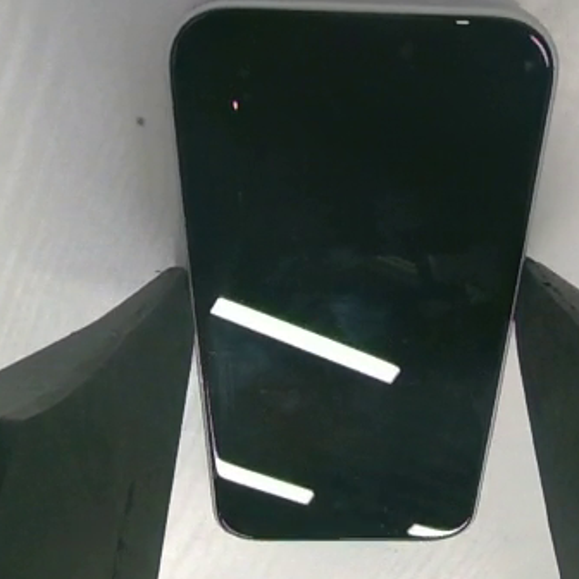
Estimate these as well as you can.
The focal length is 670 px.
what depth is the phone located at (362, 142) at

about 4.9 inches

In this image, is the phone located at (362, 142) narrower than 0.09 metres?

yep

